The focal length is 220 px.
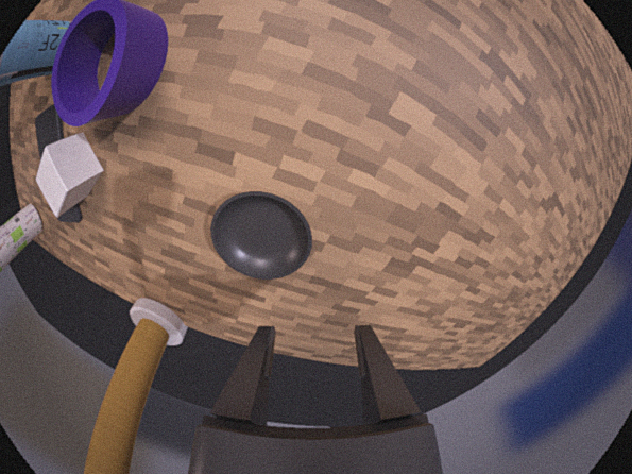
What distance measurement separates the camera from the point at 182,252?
19.6 cm

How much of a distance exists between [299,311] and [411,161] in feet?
0.624

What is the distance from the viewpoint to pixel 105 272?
0.702 ft

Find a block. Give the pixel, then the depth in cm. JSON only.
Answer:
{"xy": [75, 173], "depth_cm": 10.9}

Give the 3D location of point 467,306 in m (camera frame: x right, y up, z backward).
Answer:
(0.213, -0.096, -0.255)

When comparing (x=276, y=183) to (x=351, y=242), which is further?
(x=351, y=242)

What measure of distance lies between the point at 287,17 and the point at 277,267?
0.638 feet

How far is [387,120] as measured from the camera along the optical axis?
138 millimetres

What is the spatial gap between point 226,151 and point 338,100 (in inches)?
3.40

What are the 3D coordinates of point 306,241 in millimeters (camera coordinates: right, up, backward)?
(-7, -4, -172)

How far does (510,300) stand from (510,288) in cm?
3.9

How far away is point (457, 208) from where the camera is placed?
0.175 metres

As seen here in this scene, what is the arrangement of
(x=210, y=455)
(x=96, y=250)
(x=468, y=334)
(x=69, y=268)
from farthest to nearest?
(x=69, y=268), (x=468, y=334), (x=96, y=250), (x=210, y=455)

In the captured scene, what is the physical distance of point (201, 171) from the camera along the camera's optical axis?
154 millimetres

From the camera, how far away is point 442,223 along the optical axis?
18.3 centimetres

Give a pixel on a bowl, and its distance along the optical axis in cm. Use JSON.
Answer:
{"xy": [261, 235], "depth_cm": 18.2}

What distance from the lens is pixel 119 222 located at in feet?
0.571

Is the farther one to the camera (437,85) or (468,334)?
(468,334)

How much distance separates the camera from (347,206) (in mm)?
174
